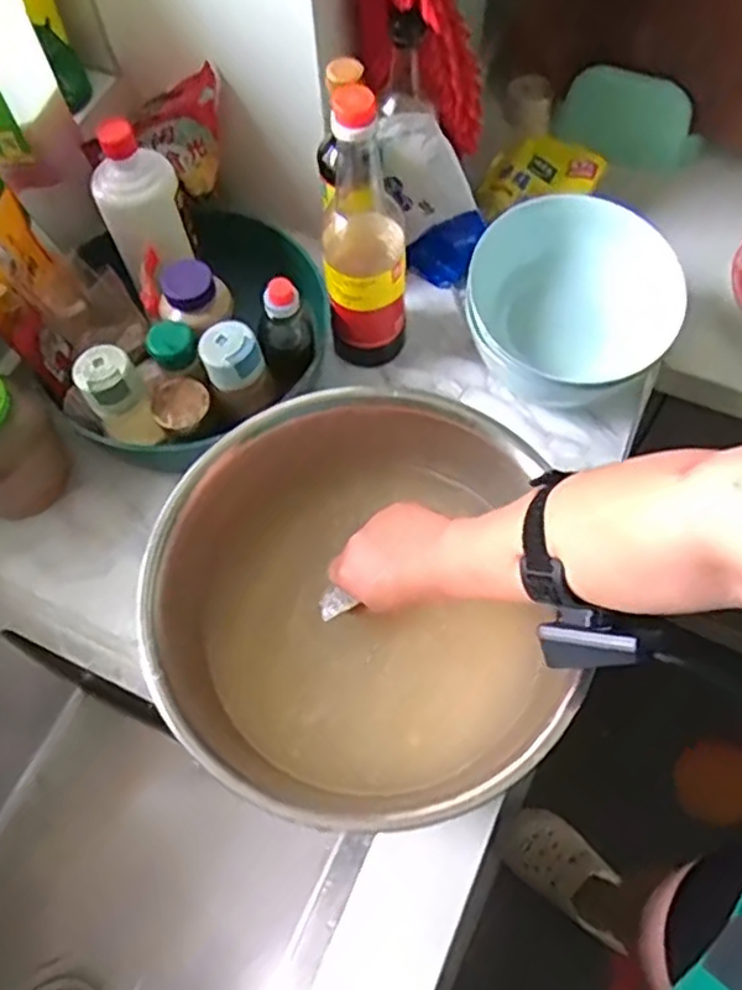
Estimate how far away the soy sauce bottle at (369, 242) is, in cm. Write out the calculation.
Opposite edges: (363, 84), (363, 366)
Physical span ≈ 24.9 cm
Apparent span = 366 - 84 = 282 px
Focal length ≈ 750 px
Depth = focal length * physical span / apparent span = 750 * 24.9 / 282 = 66.2 cm
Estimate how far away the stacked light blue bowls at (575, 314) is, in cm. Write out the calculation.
Opposite edges: (464, 300), (687, 300)
Physical span ≈ 21.3 cm
Apparent span = 687 - 464 = 223 px
Depth = focal length * physical span / apparent span = 750 * 21.3 / 223 = 71.6 cm
